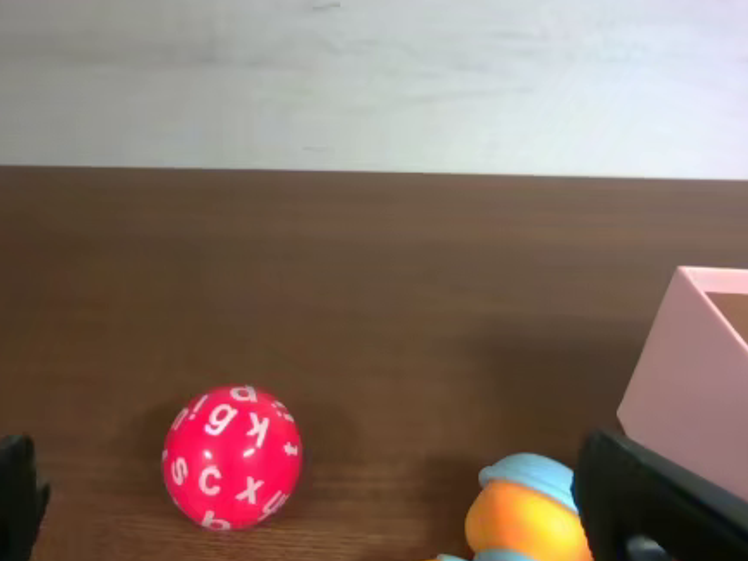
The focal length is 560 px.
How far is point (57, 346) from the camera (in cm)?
37.7
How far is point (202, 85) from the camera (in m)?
0.590
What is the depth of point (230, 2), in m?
0.548
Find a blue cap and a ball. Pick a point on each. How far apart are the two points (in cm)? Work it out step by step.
Blue cap: at (526, 468), depth ≈ 23.7 cm
Ball: at (234, 442), depth ≈ 23.9 cm
Difference in the image plane ≈ 12.4 cm
Depth difference = 23.9 - 23.7 = 0.2 cm
Total distance = sqrt(difference in the image plane^2 + depth difference^2) = sqrt(12.4^2 + 0.2^2) = 12.4 cm
